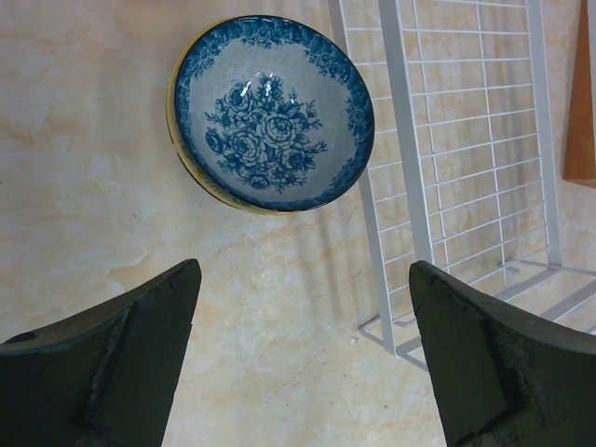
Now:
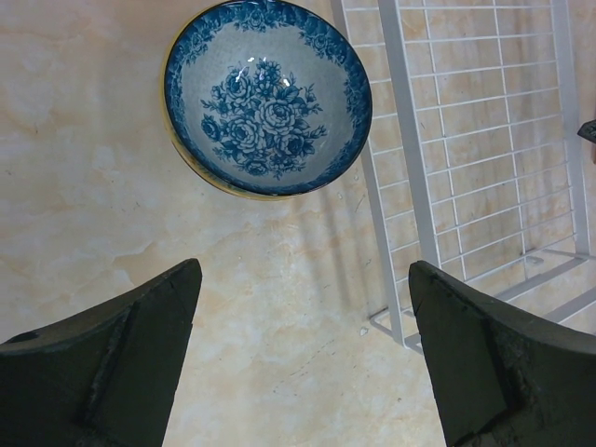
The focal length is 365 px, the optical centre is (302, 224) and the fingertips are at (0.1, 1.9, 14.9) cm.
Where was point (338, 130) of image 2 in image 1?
[339, 146]
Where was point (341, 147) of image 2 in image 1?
[343, 164]
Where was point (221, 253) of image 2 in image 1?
[217, 265]
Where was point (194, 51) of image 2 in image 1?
[201, 65]
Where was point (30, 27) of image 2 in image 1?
[27, 32]
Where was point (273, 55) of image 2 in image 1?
[276, 70]
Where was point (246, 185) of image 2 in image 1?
[253, 200]
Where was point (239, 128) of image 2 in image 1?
[241, 142]
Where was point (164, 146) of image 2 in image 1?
[162, 157]
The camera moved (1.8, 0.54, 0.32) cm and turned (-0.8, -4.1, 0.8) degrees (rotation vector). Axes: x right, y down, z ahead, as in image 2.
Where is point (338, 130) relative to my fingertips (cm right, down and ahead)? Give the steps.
Same point in image 1: (339, 146)
Lens distortion: small
Corrected for the turn = (339, 146) rotated by (0.8, 4.1, -0.8) degrees = (365, 139)
Parallax in x = 365 - 338 = 27 px
Pixels from centre = 365 - 302 = 63 px
Depth = (focal length × move right - pixels from centre × move ahead) / parallax = (365 × 1.8 - 63 × 0.32) / 27 = (657 - 20.16) / 27 = 636.84 / 27 = 23.6 cm
Right of the camera = (x - centre x) × depth / focal length = (338 - 302) × 23.6 / 365 = 2.3 cm
Down from the camera = (y - centre y) × depth / focal length = (130 - 224) × 23.6 / 365 = -6.1 cm
From the fingertips = (right, down, depth) - fingertips = (2.3, -6.1, 23.6) - (0.1, 1.9, 14.9) = (2.2, -8.0, 8.7) cm
Is that point where the fingertips would close? no
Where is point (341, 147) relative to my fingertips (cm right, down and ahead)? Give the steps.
Same point in image 1: (343, 164)
Lens distortion: small
Corrected for the turn = (343, 164) rotated by (0.8, 4.1, -0.8) degrees = (369, 157)
Parallax in x = 369 - 341 = 28 px
Pixels from centre = 369 - 302 = 67 px
Depth = (focal length × move right - pixels from centre × move ahead) / parallax = (365 × 1.8 - 67 × 0.32) / 28 = (657 - 21.44) / 28 = 635.56 / 28 = 22.7 cm
Right of the camera = (x - centre x) × depth / focal length = (341 - 302) × 22.7 / 365 = 2.4 cm
Down from the camera = (y - centre y) × depth / focal length = (147 - 224) × 22.7 / 365 = -4.8 cm
From the fingertips = (right, down, depth) - fingertips = (2.4, -4.8, 22.7) - (0.1, 1.9, 14.9) = (2.3, -6.7, 7.8) cm
Is that point where the fingertips would close? no
